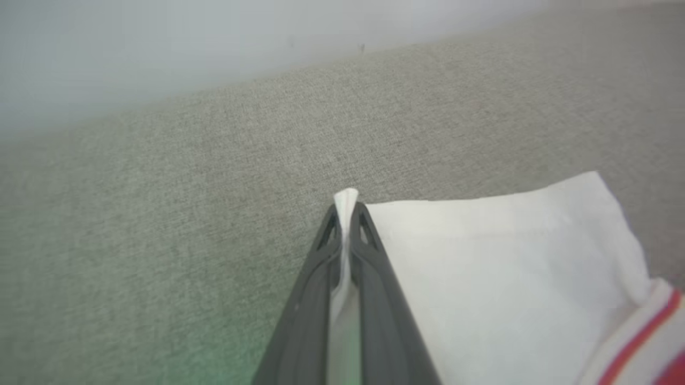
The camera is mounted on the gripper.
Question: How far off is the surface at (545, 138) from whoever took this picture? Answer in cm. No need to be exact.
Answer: 15 cm.

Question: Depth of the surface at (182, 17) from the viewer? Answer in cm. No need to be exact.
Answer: 23 cm.

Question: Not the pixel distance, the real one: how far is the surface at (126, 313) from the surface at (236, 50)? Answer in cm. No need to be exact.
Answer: 28 cm.

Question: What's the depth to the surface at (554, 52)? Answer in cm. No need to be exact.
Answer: 21 cm.

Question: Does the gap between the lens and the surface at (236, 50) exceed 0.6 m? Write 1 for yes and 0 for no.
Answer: 0

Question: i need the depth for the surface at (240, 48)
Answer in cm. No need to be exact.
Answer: 28 cm.

